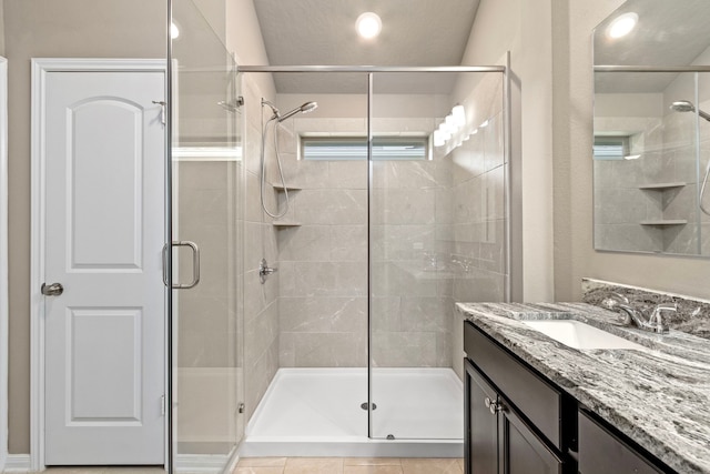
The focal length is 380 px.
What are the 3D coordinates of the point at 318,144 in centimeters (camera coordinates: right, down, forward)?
(-30, -76, 317)

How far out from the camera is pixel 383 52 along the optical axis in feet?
9.46

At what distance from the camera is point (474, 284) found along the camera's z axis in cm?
217

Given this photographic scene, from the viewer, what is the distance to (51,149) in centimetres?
193

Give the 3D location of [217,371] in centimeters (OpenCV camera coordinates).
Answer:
(-61, 60, 171)

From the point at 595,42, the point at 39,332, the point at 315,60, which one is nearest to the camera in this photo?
the point at 595,42

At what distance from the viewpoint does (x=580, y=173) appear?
69.2 inches

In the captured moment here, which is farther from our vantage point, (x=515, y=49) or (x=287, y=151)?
(x=287, y=151)

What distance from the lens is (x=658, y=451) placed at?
0.55 metres

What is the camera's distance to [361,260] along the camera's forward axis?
126 inches

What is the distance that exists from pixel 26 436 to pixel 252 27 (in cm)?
263

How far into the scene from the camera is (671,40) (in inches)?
50.9

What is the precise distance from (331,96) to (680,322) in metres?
2.64

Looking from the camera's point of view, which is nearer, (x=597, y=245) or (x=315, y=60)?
(x=597, y=245)

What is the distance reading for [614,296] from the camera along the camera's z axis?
139cm

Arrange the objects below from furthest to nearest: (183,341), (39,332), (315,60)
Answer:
(315,60), (39,332), (183,341)

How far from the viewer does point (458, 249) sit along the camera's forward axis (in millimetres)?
2170

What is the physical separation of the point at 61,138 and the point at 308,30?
1.70 meters

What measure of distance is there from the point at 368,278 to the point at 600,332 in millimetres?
1196

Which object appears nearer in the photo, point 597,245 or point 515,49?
point 597,245

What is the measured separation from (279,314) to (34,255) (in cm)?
168

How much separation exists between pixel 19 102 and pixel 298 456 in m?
2.30

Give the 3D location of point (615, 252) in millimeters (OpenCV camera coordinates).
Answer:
(1056, 63, 1557)
